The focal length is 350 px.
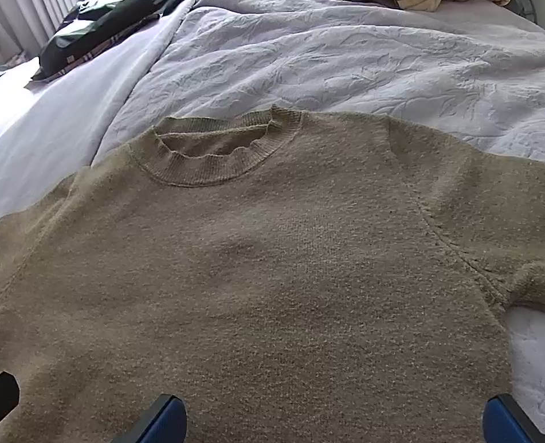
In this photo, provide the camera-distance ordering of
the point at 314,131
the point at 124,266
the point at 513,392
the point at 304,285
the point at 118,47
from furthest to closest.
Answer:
the point at 118,47
the point at 314,131
the point at 124,266
the point at 304,285
the point at 513,392

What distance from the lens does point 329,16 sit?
469 millimetres

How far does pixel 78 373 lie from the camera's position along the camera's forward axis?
0.203m

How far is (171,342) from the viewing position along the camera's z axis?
20.5 centimetres

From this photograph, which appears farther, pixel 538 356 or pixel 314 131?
pixel 314 131

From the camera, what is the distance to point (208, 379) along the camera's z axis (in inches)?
7.21

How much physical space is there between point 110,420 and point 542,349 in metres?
0.267

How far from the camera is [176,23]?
633 millimetres

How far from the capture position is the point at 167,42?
0.591m

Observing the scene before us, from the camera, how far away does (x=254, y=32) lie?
49.6 centimetres

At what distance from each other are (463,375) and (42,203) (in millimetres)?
428

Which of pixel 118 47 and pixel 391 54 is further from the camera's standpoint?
pixel 118 47

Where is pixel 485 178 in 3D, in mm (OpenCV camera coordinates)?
(162, -41, 239)

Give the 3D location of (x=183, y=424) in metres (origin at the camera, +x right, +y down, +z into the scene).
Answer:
(-0.033, 0.066, 0.103)

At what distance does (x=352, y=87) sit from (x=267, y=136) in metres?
0.106

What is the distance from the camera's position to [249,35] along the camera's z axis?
1.633 ft

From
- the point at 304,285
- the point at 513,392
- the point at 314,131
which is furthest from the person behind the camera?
the point at 314,131

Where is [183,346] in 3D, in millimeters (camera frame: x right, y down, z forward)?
(-56, 73, 201)

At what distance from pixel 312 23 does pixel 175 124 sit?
0.273 m

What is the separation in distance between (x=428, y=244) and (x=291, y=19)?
43.5cm

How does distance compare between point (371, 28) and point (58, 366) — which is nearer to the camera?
point (58, 366)

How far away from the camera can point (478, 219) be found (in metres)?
0.215

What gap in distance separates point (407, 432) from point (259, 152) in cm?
24.8
